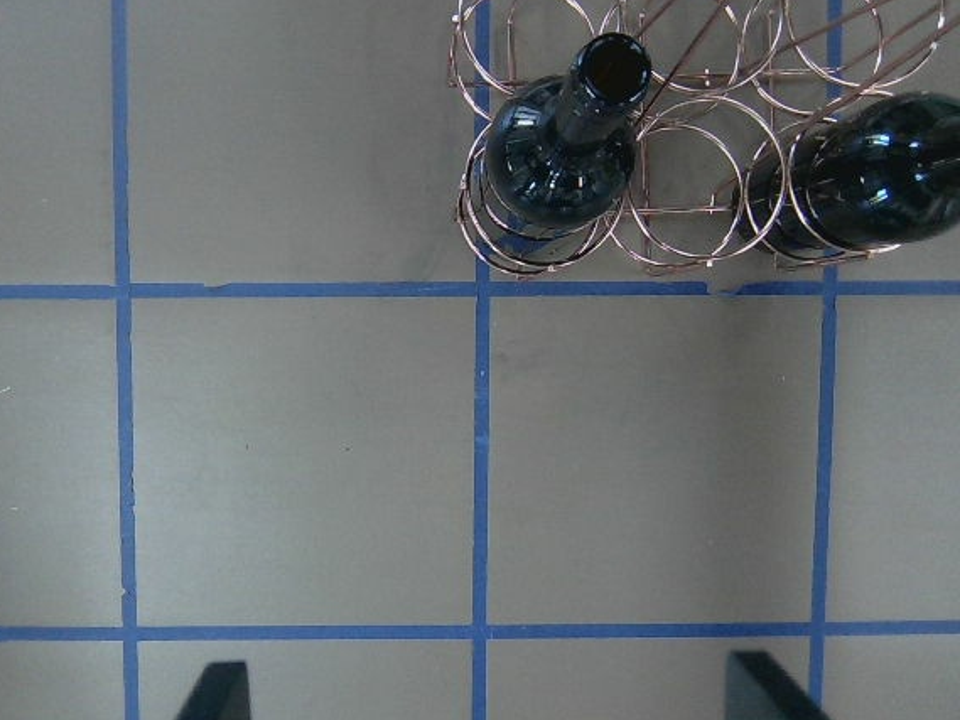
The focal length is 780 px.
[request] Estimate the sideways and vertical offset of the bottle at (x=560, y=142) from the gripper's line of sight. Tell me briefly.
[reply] Translate 4.7 cm to the right and 14.7 cm up.
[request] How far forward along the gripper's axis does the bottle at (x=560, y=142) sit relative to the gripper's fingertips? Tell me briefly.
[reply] Estimated 19.0 cm.
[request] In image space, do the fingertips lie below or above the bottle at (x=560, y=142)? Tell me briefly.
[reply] The fingertips appear below the bottle at (x=560, y=142) in the image.
